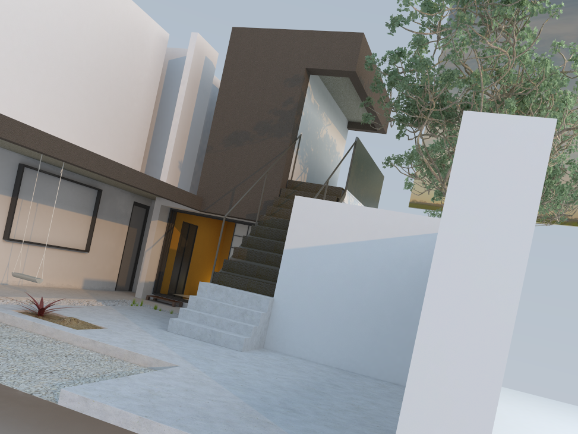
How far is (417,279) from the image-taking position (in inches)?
270

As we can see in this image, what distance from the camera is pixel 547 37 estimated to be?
20.2m

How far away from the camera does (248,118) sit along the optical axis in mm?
10540

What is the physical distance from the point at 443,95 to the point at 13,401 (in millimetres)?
7642

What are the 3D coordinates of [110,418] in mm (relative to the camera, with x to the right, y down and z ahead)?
(-1220, 1367, 3465)

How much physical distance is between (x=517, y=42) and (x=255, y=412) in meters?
7.07

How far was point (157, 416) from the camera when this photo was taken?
346cm

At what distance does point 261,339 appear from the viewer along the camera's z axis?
7253 millimetres

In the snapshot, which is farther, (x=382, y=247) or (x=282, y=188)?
(x=282, y=188)

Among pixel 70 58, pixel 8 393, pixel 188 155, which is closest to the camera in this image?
pixel 8 393

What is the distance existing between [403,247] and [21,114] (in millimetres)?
6468

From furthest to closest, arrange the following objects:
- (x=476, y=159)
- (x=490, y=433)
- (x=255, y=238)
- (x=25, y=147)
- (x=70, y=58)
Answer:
1. (x=70, y=58)
2. (x=255, y=238)
3. (x=25, y=147)
4. (x=476, y=159)
5. (x=490, y=433)

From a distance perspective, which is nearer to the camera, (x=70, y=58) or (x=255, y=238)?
(x=255, y=238)

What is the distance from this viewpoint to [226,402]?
416 centimetres

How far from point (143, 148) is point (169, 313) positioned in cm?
394

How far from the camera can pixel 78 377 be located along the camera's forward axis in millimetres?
4402

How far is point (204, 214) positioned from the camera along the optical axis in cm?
1129

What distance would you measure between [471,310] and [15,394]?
4.97 meters

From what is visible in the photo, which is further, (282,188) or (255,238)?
(282,188)

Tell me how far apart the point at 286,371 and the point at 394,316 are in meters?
1.76

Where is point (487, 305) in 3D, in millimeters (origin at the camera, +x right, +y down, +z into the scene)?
(1077, 481, 2807)

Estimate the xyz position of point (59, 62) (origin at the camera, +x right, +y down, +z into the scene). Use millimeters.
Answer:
(-3945, -2645, 9347)

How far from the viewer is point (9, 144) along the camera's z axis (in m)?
7.81
